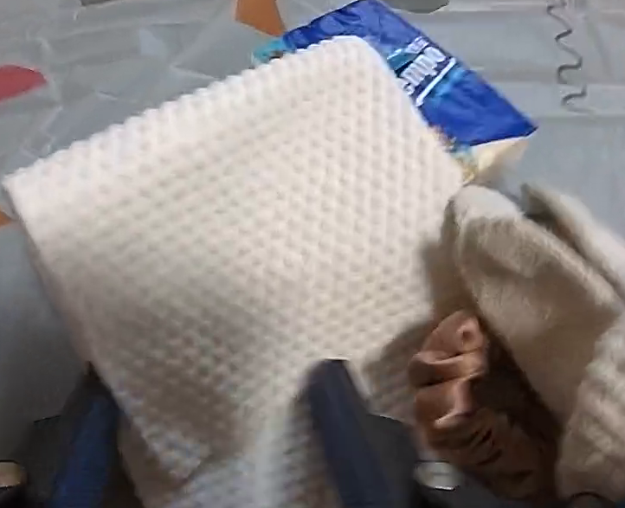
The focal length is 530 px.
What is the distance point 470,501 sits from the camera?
0.074m

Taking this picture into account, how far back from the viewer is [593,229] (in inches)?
4.43

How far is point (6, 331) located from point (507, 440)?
12.8cm

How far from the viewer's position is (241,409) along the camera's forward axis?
107mm

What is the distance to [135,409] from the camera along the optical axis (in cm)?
10.0

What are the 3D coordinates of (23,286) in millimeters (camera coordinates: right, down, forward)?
(-80, 10, 133)

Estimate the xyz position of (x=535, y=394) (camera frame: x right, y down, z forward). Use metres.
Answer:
(0.051, 0.031, 0.110)

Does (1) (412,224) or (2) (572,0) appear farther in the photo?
(2) (572,0)

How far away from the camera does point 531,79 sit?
187 mm

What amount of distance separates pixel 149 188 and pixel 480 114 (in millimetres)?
94

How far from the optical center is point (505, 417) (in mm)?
108

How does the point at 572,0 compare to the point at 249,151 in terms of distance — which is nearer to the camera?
the point at 249,151

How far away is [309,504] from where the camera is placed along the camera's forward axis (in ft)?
0.346

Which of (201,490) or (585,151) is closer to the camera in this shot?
(201,490)

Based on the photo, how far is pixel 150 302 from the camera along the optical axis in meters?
0.100

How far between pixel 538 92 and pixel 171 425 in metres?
0.171

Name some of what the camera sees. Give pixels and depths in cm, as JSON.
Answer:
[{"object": "white textured cloth", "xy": [237, 277], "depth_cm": 10.8}]

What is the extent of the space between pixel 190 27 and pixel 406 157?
0.355 ft
